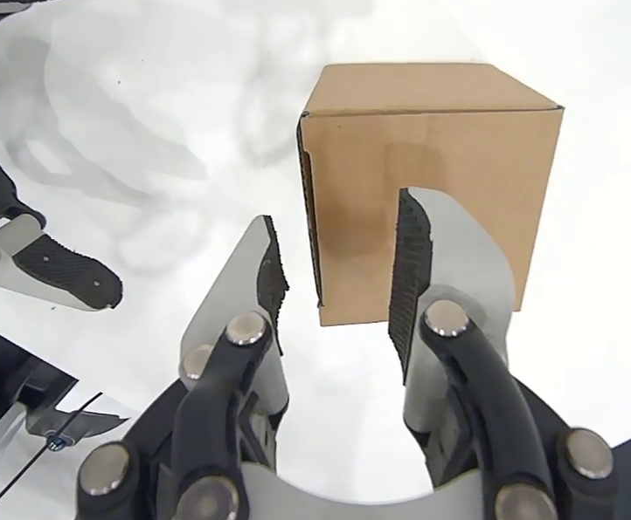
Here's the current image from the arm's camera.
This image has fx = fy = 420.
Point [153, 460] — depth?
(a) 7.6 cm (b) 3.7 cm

a

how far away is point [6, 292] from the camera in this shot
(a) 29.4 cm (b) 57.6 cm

a

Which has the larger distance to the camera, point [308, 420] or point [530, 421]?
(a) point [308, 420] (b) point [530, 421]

a

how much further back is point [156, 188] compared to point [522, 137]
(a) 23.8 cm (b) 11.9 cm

b

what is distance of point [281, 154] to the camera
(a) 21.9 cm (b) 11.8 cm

a

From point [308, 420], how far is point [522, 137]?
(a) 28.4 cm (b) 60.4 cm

a

